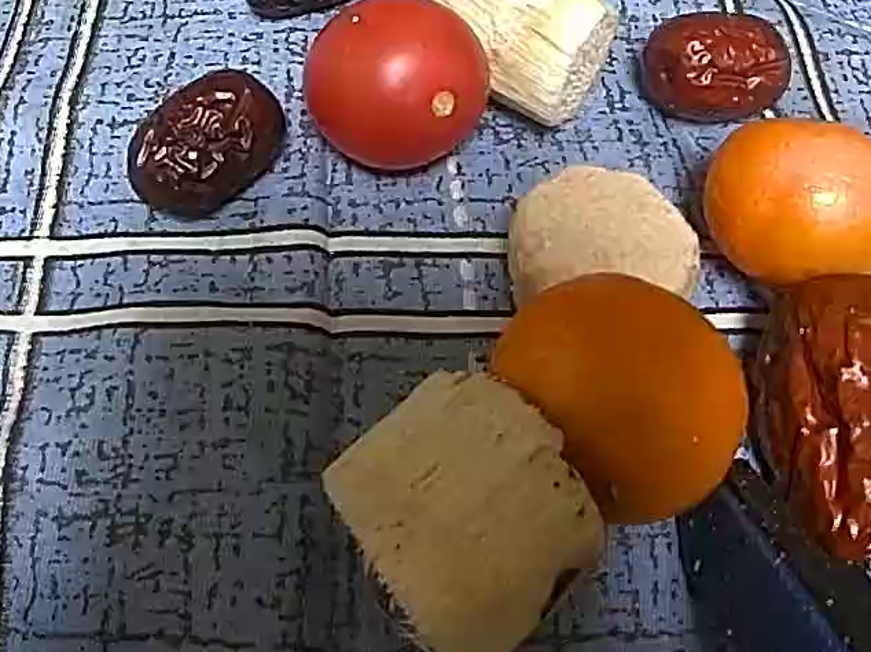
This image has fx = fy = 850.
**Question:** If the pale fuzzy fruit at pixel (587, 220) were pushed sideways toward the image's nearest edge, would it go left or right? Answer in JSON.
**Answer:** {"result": "right"}

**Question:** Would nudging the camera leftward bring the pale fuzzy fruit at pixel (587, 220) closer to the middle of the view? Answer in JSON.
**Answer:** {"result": "no"}

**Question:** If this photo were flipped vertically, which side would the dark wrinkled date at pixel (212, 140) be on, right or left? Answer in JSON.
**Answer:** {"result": "left"}

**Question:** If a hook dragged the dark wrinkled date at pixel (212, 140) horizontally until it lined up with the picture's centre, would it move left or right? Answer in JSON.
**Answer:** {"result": "right"}

